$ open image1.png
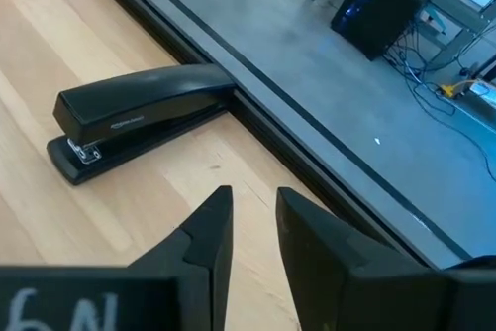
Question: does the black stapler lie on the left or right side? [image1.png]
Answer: left

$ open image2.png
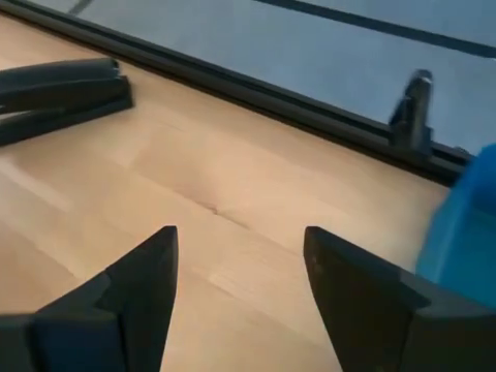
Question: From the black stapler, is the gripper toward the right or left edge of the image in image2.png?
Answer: right

